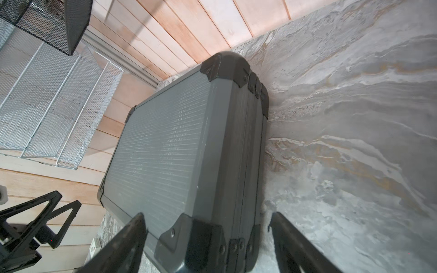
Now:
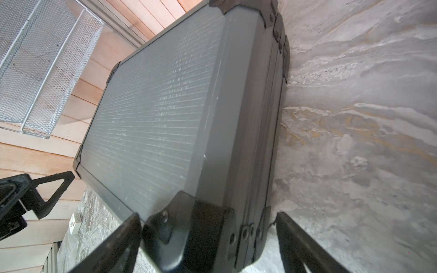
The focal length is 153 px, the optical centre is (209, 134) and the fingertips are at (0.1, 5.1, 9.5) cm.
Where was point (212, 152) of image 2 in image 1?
[202, 184]
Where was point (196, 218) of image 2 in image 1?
[193, 232]
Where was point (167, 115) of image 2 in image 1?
[173, 154]
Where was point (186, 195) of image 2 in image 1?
[186, 216]
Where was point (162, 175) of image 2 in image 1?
[170, 202]
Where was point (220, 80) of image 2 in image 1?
[207, 131]
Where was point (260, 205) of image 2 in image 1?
[249, 224]
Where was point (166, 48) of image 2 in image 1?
[171, 100]
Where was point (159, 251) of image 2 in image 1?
[168, 260]
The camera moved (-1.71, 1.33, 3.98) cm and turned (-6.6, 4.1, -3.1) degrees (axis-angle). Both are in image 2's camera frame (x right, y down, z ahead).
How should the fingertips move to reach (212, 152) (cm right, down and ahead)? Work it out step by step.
Same point in image 1: (202, 184)
Lens distortion: small
Corrected for the turn = (202, 184) rotated by (6.6, -4.1, 3.1) degrees = (189, 165)
Disparity in x = 189 - 212 = -23 px
Pixels from centre = 189 - 209 = -20 px
Depth = (focal length * move right - pixels from centre * move ahead) / disparity = (153 * (-1.71) - (-20) * 3.98) / (-23) = (-261.63 - (-79.6)) / (-23) = -182.03 / (-23) = 7.9 cm
Right of the camera = (x - centre x) * depth / focal length = (212 - 209) * 7.9 / 153 = 0.2 cm
Down from the camera = (y - centre y) * depth / focal length = (152 - 134) * 7.9 / 153 = 0.9 cm
Offset = (right, down, depth) - fingertips = (0.2, 0.9, 7.9) - (0.1, 5.1, 9.5) = (0.1, -4.2, -1.6) cm
If I closed now, would that point be between the fingertips? no
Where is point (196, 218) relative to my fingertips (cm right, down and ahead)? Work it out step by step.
Same point in image 1: (193, 232)
Lens distortion: small
Corrected for the turn = (193, 232) rotated by (6.6, -4.1, 3.1) degrees = (179, 208)
Disparity in x = 179 - 196 = -17 px
Pixels from centre = 179 - 209 = -30 px
Depth = (focal length * move right - pixels from centre * move ahead) / disparity = (153 * (-1.71) - (-30) * 3.98) / (-17) = (-261.63 - (-119.4)) / (-17) = -142.23 / (-17) = 8.4 cm
Right of the camera: about -0.7 cm
Down from the camera: about 4.3 cm
Offset = (right, down, depth) - fingertips = (-0.7, 4.3, 8.4) - (0.1, 5.1, 9.5) = (-0.8, -0.8, -1.1) cm
If I closed now, would that point be between the fingertips? maybe
